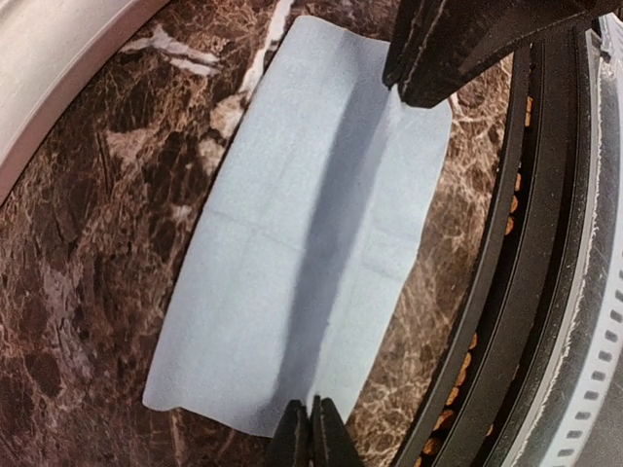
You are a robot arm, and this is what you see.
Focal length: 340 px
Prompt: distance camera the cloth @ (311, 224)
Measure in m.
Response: 0.101

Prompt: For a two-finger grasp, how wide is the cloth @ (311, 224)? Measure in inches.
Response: 2.6

